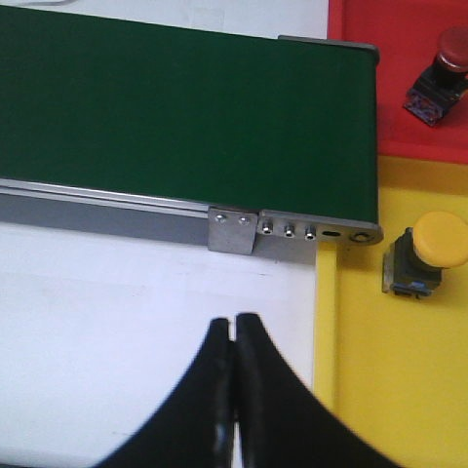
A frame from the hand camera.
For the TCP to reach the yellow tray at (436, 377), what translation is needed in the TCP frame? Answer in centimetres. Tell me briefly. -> Roughly 13.7 centimetres right, 14.5 centimetres down and 17.7 centimetres forward.
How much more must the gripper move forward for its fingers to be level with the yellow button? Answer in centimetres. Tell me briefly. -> Estimated 17.6 centimetres.
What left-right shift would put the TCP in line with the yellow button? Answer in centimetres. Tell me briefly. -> Looks like 12.7 centimetres right.
